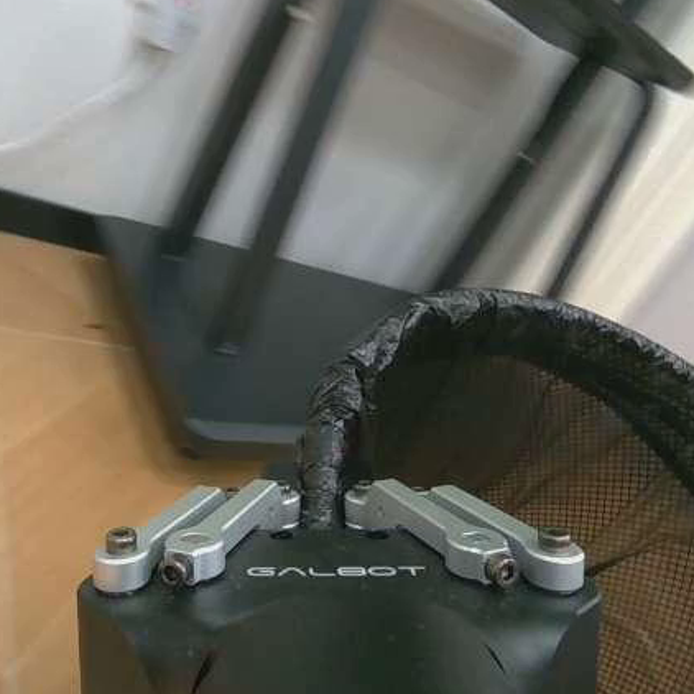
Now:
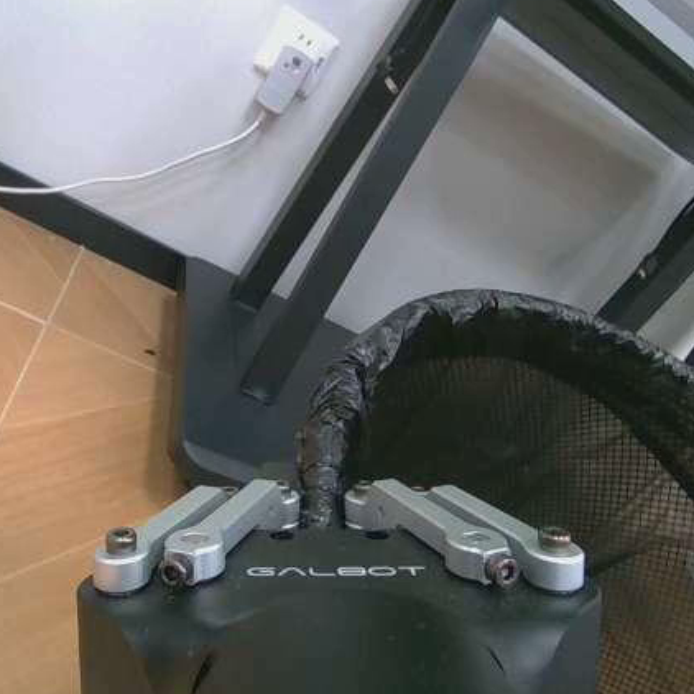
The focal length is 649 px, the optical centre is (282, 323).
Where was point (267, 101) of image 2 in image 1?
[153, 37]
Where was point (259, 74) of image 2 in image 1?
[134, 6]
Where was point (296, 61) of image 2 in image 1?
out of view
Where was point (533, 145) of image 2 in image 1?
[414, 45]
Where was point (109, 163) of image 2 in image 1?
out of view
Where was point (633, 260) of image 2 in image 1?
[508, 144]
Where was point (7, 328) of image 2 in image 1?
out of view
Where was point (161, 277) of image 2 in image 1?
[69, 240]
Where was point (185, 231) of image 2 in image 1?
[86, 188]
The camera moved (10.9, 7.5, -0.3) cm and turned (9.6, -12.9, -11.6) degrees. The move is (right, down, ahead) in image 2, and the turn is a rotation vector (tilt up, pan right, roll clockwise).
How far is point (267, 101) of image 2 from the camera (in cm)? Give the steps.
Match in image 1: (153, 37)
Lens distortion: small
Corrected for the turn = (153, 37) rotated by (-9.6, 12.9, 11.6) degrees = (349, 157)
Parallax in x = 349 − 267 = 82 px
Pixels from centre = 349 − 282 = 67 px
Depth = (focal length × move right − pixels from centre × move ahead) / parallax = (649 × 10.9 − 67 × (-0.3)) / 82 = (7074.1 − (-20.1)) / 82 = 7094.2 / 82 = 86.5 cm
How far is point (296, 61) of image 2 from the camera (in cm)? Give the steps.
Match in image 1: out of view, so can't triangulate
Depth ≈ 84.6 cm
